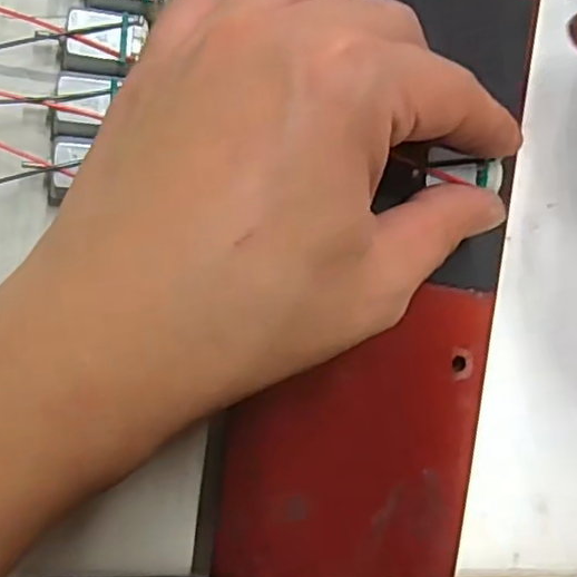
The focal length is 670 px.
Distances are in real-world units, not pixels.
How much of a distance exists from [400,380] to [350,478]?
0.115 feet

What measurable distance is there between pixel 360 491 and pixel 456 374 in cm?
5.0

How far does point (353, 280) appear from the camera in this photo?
0.506 ft

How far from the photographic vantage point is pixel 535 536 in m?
0.274

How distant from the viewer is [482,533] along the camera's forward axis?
0.885ft

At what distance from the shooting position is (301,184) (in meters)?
0.138

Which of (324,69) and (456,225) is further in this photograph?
(456,225)

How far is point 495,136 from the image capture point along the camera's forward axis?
0.188 meters

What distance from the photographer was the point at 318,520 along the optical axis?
0.711ft

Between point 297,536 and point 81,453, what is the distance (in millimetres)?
102

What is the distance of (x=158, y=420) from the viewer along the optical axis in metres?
0.139

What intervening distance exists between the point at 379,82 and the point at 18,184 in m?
0.122

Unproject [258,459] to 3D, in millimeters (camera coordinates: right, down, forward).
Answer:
(-10, 52, 210)

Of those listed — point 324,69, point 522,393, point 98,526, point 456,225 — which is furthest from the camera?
point 522,393

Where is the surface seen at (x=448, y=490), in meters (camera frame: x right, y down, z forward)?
(0.051, 0.066, 0.232)

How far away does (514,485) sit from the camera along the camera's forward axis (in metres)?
0.271

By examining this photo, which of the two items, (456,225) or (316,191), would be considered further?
(456,225)

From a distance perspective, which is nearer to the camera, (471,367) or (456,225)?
(456,225)

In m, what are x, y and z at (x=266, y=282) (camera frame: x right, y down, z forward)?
(-0.005, -0.001, 0.139)

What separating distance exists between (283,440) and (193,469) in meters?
0.038

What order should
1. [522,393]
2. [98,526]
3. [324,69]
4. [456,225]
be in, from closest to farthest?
[324,69] → [456,225] → [98,526] → [522,393]

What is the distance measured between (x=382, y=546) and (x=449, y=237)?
0.337 feet

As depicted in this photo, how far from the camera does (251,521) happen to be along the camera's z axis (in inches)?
8.21
